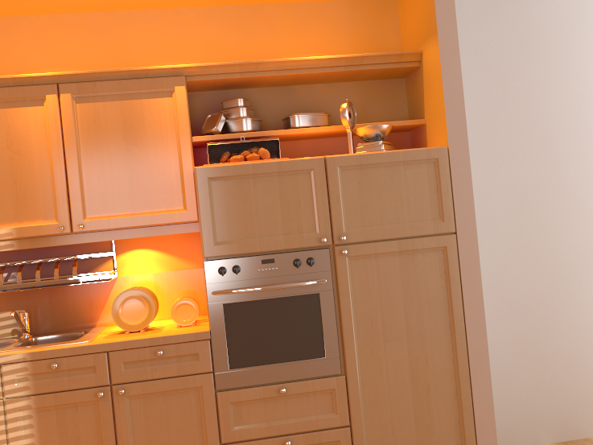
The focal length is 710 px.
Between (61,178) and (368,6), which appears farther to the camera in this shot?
(368,6)

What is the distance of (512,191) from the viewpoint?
4041 millimetres

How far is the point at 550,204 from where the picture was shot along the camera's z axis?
4.07 m

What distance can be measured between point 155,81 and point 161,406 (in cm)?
153

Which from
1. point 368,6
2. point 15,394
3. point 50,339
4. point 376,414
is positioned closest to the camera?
point 15,394

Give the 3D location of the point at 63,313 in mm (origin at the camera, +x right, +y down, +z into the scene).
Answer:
(-1200, 469, 3727)

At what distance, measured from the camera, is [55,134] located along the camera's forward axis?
341cm

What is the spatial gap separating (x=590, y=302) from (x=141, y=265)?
8.38 ft

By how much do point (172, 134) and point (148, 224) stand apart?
0.45m

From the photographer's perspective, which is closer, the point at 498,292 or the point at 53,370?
the point at 53,370

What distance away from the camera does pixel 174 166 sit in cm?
349

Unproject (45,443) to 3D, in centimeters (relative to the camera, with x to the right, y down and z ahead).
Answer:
(-109, 96, 314)

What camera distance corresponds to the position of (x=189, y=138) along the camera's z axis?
3.49 m

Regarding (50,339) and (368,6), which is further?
(368,6)

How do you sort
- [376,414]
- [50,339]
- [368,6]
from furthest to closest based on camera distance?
1. [368,6]
2. [50,339]
3. [376,414]

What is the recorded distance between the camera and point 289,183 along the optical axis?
3288 millimetres

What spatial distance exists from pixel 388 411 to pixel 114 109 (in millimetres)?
1939

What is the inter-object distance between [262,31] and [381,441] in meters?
2.21

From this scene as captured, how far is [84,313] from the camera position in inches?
147

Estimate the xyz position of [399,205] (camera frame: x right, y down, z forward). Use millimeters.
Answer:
(486, -80, 3351)

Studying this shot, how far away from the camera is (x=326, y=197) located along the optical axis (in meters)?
3.30

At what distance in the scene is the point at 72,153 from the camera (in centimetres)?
342

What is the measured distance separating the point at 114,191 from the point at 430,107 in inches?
63.5
